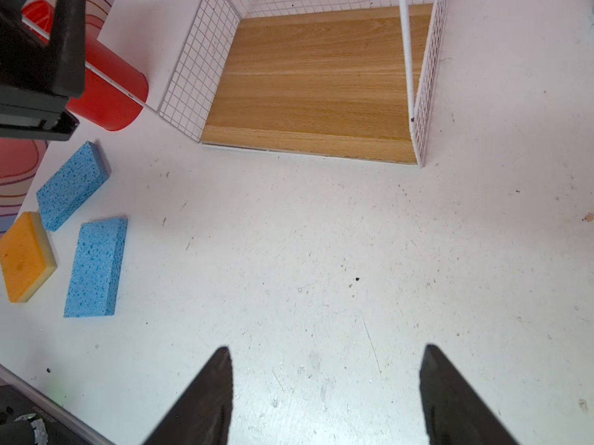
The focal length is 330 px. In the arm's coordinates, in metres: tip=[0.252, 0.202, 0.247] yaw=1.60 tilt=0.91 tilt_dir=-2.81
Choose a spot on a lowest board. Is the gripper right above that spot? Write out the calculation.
Lowest board: at (316, 85)
Going straight down, the gripper lands at: (407, 332)
Error right in the image ~ -0.080 m
Error up in the image ~ 0.264 m
Image right, in the arm's axes = (cos(yaw), sin(yaw)) = (cos(1.60), sin(1.60)) = (-0.029, 1.000)
Image up, in the arm's axes = (-sin(yaw), cos(yaw)) = (-1.000, -0.029)
Move = error right * image right + error up * image up = -0.080 * (-0.029, 1.000) + 0.264 * (-1.000, -0.029) = (-0.262, -0.088) m
Goal = tip + move = (0.252, 0.202) + (-0.262, -0.088) = (-0.010, 0.114) m
Length of the move = sqrt((-0.262)**2 + (-0.088)**2) = 0.276 m
Lined up (within 0.02 m)? 0.276 >= 0.02, so no
